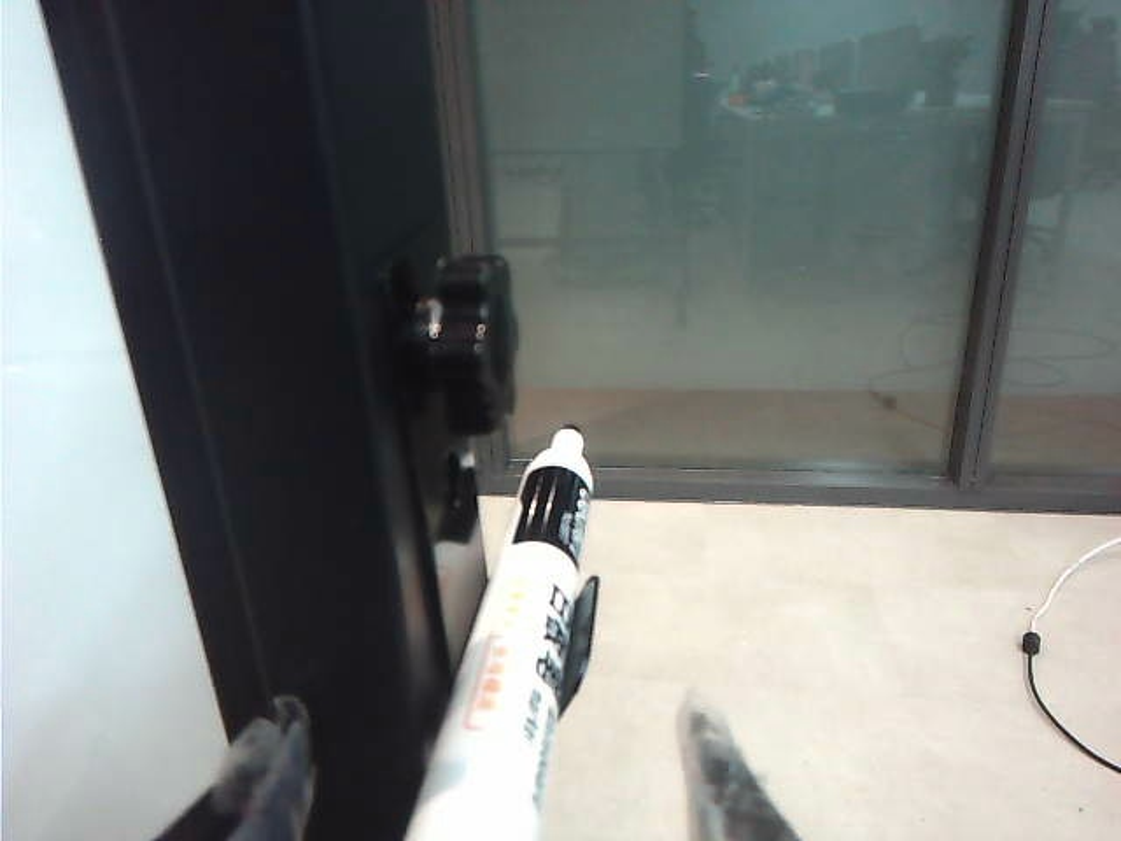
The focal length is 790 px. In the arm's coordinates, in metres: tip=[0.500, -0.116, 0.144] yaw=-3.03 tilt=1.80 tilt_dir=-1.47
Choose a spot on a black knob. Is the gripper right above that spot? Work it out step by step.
Black knob: at (465, 325)
Going straight down, the gripper lands at: (495, 728)
Error right in the picture ~ -0.001 m
Error up in the picture ~ 0.005 m
Picture right, in the arm's axes = (cos(yaw), sin(yaw)) = (cos(-3.03), sin(-3.03)) = (-0.994, -0.111)
Picture up, in the arm's axes = (-sin(yaw), cos(yaw)) = (0.111, -0.994)
Move = error right * picture right + error up * picture up = -0.001 * (-0.994, -0.111) + 0.005 * (0.111, -0.994) = (0.002, -0.005) m
Target = tip + move = (0.500, -0.116) + (0.002, -0.005) = (0.502, -0.121) m
Length of the move = sqrt(0.002**2 + (-0.005)**2) = 0.005 m
Lined up (within 0.02 m)? 0.005 < 0.02, so yes
